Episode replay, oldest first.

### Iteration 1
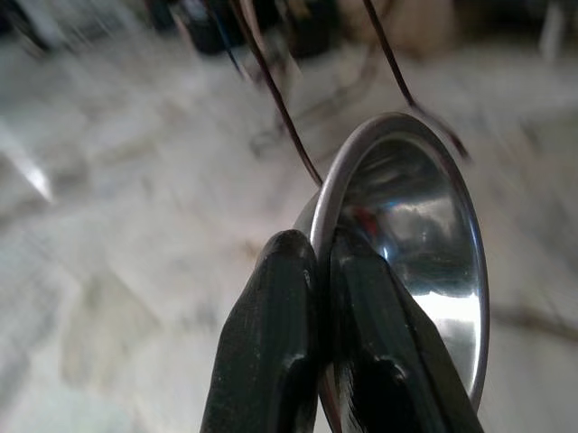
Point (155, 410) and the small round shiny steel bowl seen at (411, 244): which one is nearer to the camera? The small round shiny steel bowl seen at (411, 244)

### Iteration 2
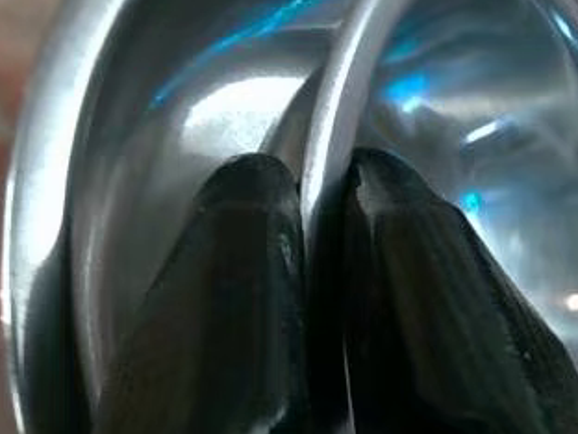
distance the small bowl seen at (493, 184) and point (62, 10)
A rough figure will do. About 105 mm
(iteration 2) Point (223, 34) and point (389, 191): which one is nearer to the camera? Point (389, 191)
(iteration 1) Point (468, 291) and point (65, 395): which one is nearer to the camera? Point (468, 291)
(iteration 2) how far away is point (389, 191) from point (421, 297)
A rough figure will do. About 17 mm
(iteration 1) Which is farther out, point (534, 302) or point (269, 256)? Point (534, 302)
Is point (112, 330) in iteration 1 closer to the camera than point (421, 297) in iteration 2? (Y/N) N
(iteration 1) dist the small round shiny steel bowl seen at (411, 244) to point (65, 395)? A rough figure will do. About 989 mm
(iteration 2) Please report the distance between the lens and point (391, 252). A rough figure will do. About 73 mm
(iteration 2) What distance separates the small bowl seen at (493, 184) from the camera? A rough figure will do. About 169 mm
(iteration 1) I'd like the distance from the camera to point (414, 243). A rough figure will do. About 183 mm
